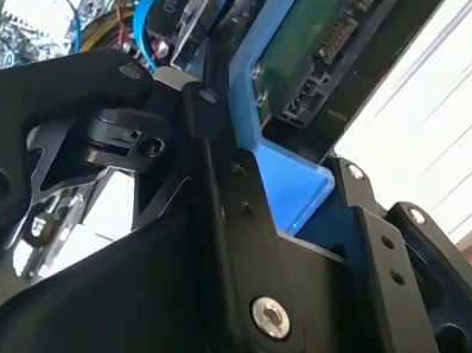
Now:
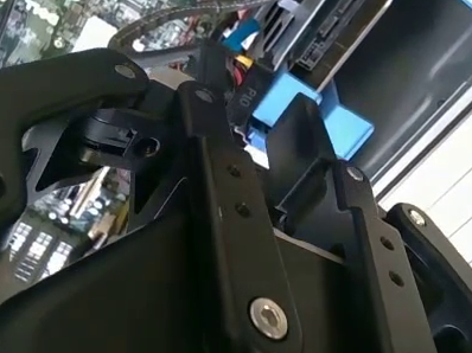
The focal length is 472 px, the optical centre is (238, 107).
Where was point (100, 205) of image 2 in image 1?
hidden
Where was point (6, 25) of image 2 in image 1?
out of view
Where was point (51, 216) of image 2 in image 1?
out of view
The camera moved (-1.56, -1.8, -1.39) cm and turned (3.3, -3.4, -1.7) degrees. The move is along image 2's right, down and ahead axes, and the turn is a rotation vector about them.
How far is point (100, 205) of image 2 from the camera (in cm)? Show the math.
Match in image 1: hidden, so can't triangulate
Depth ≈ 41.7 cm
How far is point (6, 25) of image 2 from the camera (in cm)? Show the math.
Match in image 1: out of view, so can't triangulate
Depth ≈ 35.2 cm
